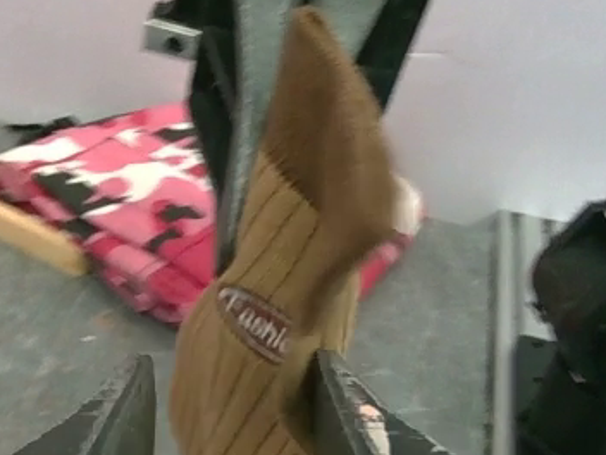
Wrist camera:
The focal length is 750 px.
Q: Between the spot at (570, 450) and the spot at (234, 252), which is further from where the shot was taken? Reply in plain English.
A: The spot at (570, 450) is further.
Q: I'd like the distance from the camera to the spot at (343, 197). Use m. Reply in plain English.
A: Roughly 0.146 m from the viewpoint.
Q: How far does the camera sit from the spot at (443, 357), in m? Reply in plain English.
A: 0.528 m or so.
Q: Between the spot at (383, 331) and the spot at (209, 361), which is nearer the lens? Reply in plain English.
A: The spot at (209, 361) is nearer the lens.
Q: Find out if the spot at (154, 33) is farther than 0.4 m from the camera
Write 1 for yes and 0 for no.
A: 0
